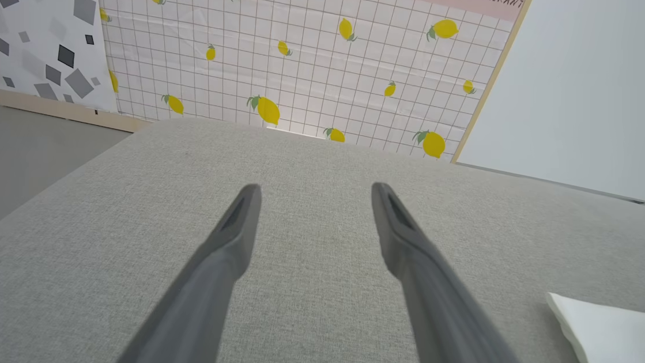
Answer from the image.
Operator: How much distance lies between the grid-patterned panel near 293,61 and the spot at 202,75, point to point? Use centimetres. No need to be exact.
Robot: 32 cm
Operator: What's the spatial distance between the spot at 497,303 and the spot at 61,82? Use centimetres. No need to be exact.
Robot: 141 cm
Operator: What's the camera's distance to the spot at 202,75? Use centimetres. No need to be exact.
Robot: 92 cm
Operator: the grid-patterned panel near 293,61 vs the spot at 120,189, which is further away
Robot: The grid-patterned panel near 293,61
